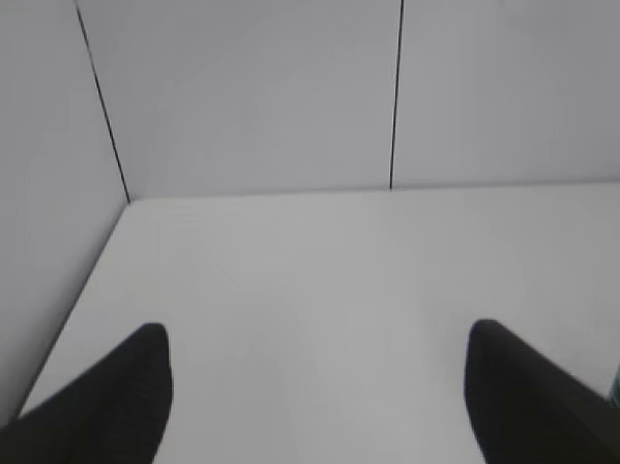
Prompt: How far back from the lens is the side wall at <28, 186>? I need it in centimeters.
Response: 54.2 cm.

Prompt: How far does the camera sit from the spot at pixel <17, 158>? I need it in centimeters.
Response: 52.3 cm.

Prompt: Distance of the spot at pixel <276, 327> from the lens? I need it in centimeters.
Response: 55.9 cm.

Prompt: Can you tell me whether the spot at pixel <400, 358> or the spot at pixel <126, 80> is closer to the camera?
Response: The spot at pixel <400, 358>.

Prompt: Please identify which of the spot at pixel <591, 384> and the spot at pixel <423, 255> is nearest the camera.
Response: The spot at pixel <591, 384>.

